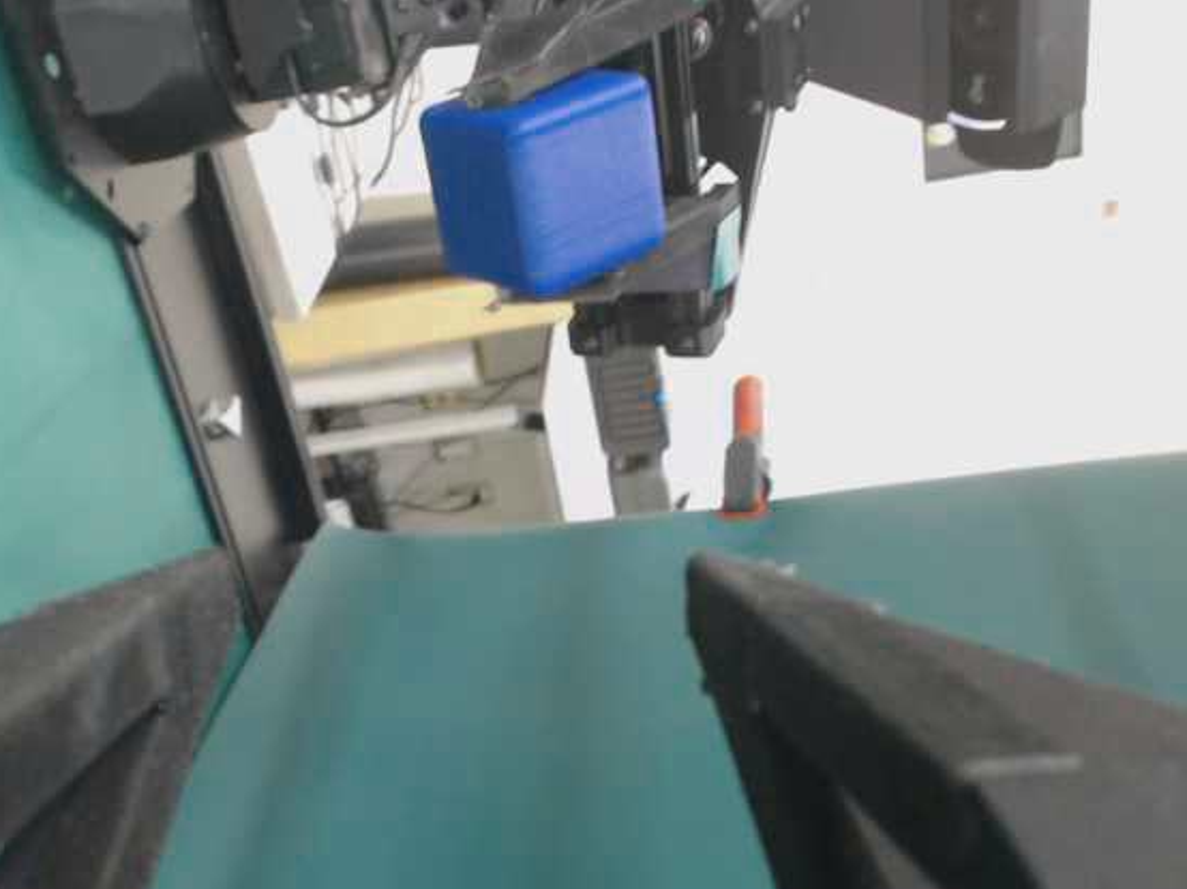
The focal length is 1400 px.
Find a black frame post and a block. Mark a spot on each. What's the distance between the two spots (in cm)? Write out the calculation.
Black frame post: pixel (247, 427), depth ≈ 87.0 cm
Block: pixel (545, 178), depth ≈ 30.1 cm
Gap across the image ≈ 16.4 cm
Depth gap = 87.0 − 30.1 = 56.9 cm
Total distance = √(gap across the image² + depth gap²) = √(16.4² + 56.9²) = 59.2 cm
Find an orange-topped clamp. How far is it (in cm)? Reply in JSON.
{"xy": [748, 438], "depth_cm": 91.8}
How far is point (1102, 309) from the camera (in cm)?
208.5
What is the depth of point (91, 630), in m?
0.120
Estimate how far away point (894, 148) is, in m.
2.008
